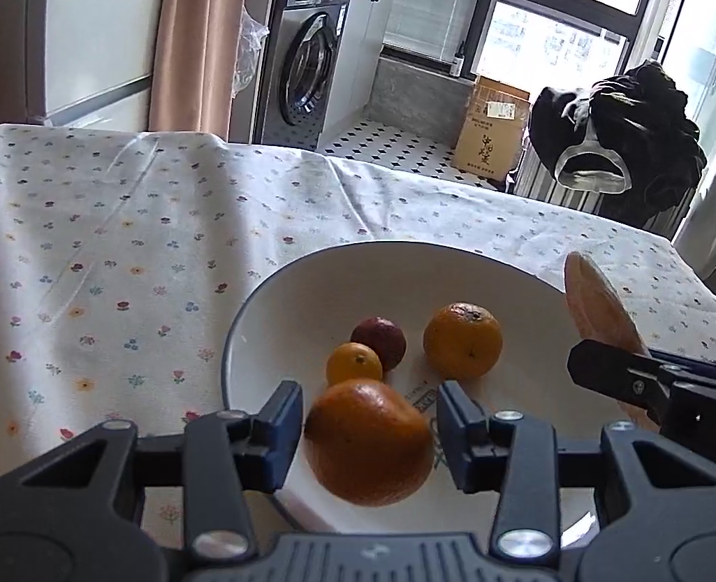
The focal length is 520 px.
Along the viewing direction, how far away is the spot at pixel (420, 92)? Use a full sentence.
The spot at pixel (420, 92) lies at roughly 103.1in from the camera.

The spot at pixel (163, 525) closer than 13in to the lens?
Yes.

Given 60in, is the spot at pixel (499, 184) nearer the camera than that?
No.

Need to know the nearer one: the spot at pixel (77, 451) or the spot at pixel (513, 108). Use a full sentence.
In the depth comparison of the spot at pixel (77, 451) and the spot at pixel (513, 108), the closer one is the spot at pixel (77, 451).

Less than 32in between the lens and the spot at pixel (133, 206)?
Yes.

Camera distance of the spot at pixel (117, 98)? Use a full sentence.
The picture puts the spot at pixel (117, 98) at a depth of 37.1in.

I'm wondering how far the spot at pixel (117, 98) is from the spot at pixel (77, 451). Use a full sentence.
As the crow flies, the spot at pixel (77, 451) to the spot at pixel (117, 98) is 41.7in.

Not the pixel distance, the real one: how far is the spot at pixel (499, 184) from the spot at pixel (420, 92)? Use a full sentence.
From the spot at pixel (499, 184) to the spot at pixel (420, 92) it is 27.7in.

